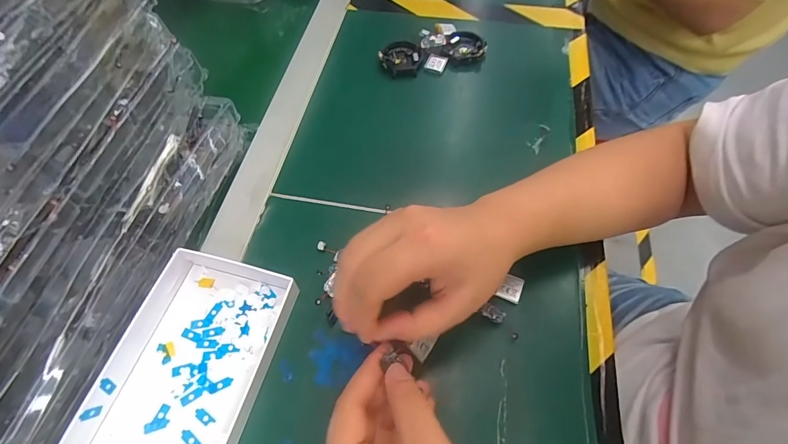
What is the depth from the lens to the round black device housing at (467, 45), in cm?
46.3
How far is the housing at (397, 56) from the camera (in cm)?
45.2
